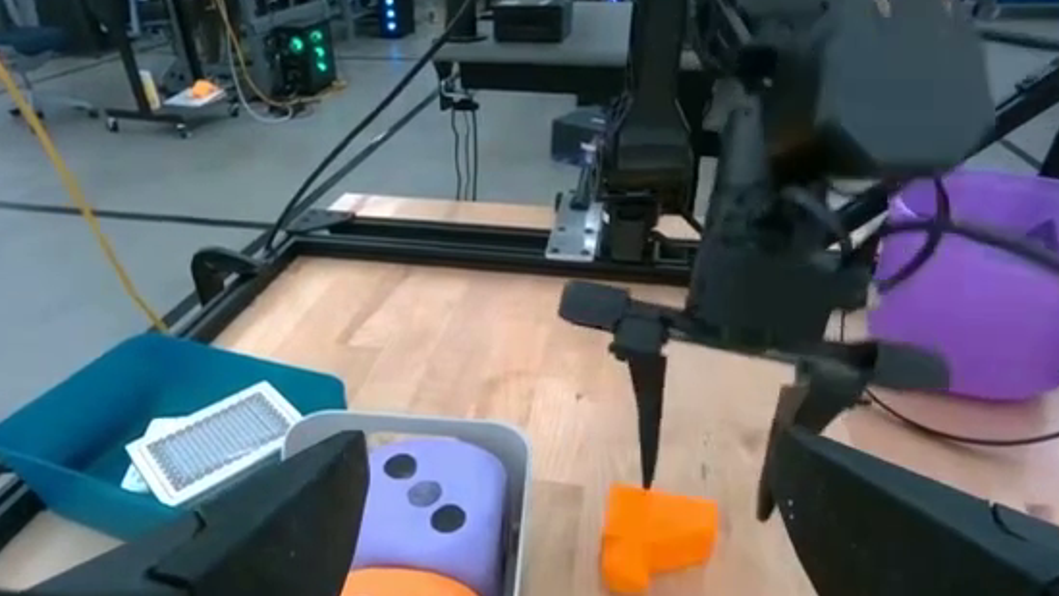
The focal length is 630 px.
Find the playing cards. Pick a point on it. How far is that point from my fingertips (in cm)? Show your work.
Where the fingertips would meet: pixel (564, 450), depth ≈ 11.0 cm
Playing cards: pixel (217, 436), depth ≈ 37.6 cm
Ahead = object depth - fingertip depth = 37.6 - 11.0 = 26.6 cm
Right of the fingertips ≈ -18.5 cm
Down from the fingertips ≈ 3.9 cm
Distance = √(ahead² + right² + down²) = √(26.6² + (-18.5)² + 3.9²) = 32.6 cm
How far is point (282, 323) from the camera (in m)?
0.588
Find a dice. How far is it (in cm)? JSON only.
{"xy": [421, 506], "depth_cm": 30.0}
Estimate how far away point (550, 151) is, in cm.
340.8
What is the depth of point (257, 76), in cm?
445.8
